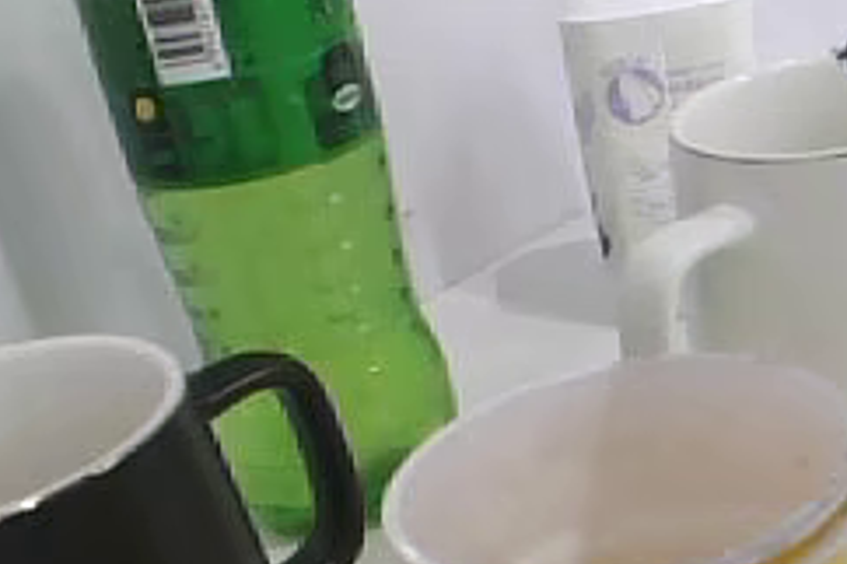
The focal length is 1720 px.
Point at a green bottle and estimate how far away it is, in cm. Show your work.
Location: (232, 64)
Endpoints: (98, 81), (355, 14)
Size in pixels = √((355 - 98)² + (81 - 14)²) = 266 px
Actual size ≈ 6.0 cm
Distance = focal length × actual size / size in pixels = 1720 × 6.0 / 266 = 38.8 cm
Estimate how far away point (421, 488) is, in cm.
26.3
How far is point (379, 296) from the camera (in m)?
0.426
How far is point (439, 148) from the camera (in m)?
0.587
